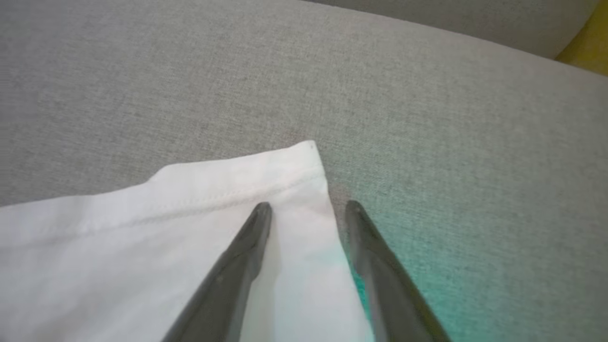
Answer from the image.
What's the 3D distance pixel (207,108) to pixel (461,144)? Report lengths in cm. -> 11.9 centimetres
Does the gap between the lens and pixel (207,108) exceed 20 centimetres? True or false? -> False
How much is the distance from pixel (539,114) to pixel (435,288)? Report lengths in cm. -> 10.5 centimetres
From where this photo was taken, how far away is pixel (414,49)? Report lengths in cm. -> 12.5 centimetres
Who's farther from the camera here, pixel (435,288) or pixel (539,114)? -> Pixel (539,114)
